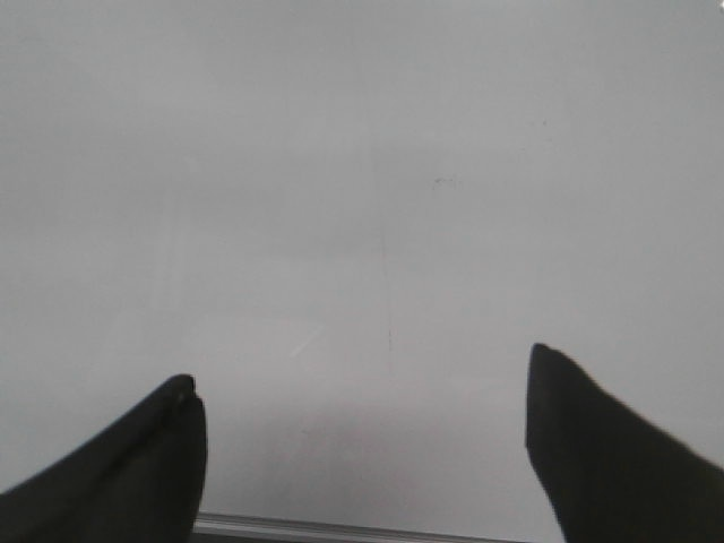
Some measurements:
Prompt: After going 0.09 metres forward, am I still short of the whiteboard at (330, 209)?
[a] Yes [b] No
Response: a

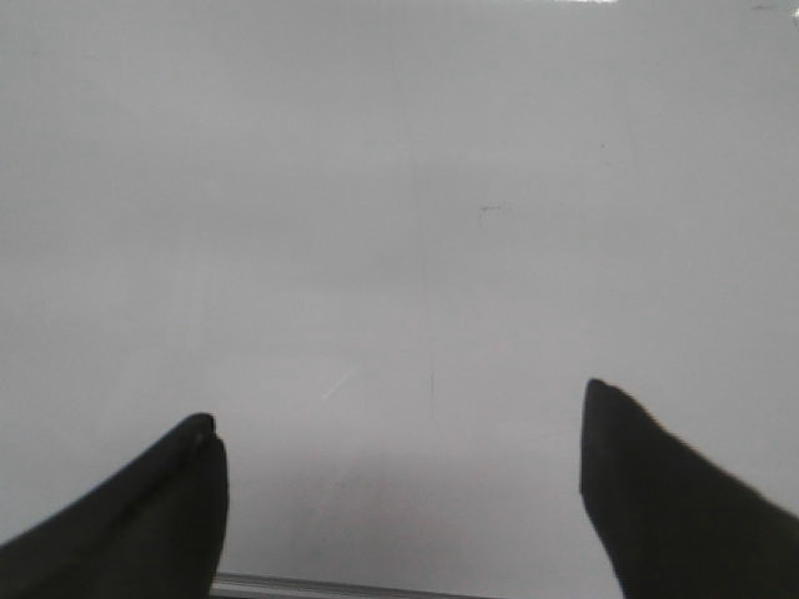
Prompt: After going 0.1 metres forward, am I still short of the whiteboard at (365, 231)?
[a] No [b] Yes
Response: b

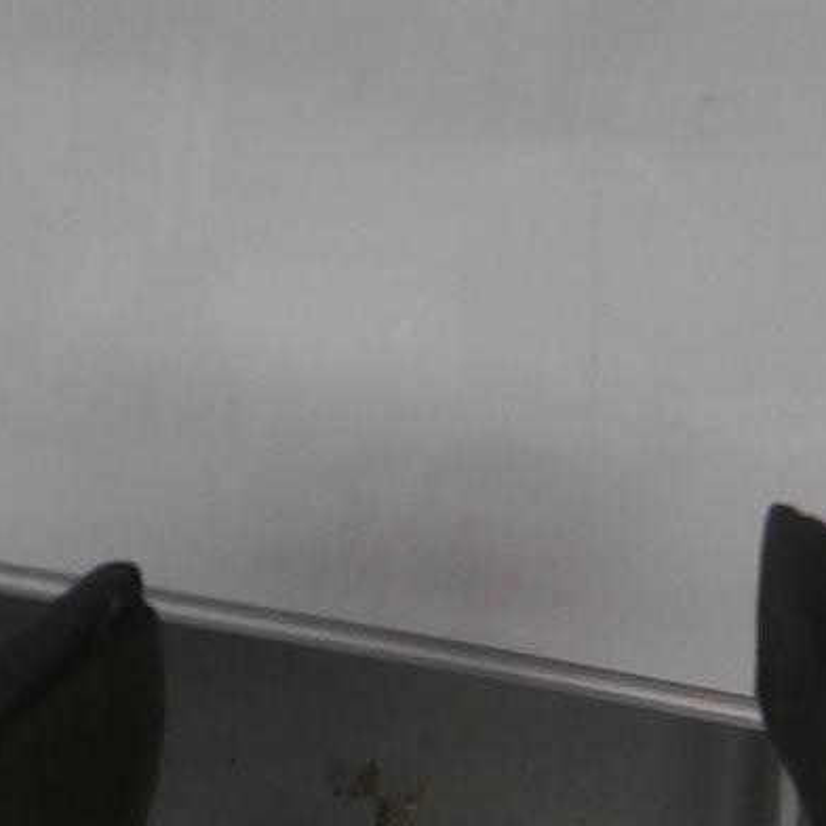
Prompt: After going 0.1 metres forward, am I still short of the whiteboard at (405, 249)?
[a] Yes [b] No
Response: a

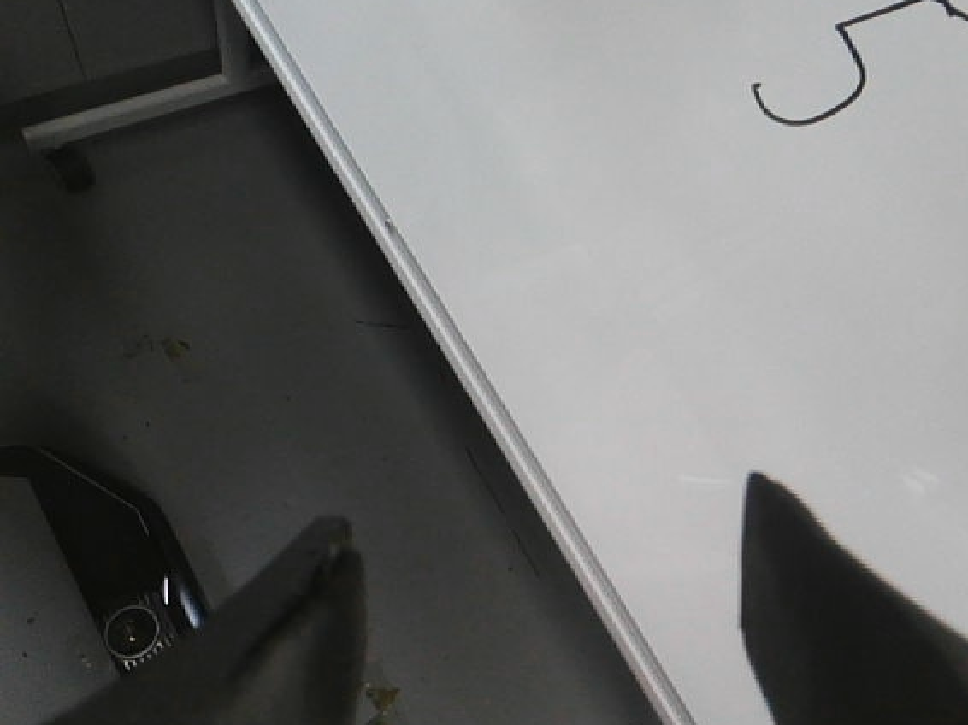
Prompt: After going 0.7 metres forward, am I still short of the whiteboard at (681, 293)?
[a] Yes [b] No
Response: b

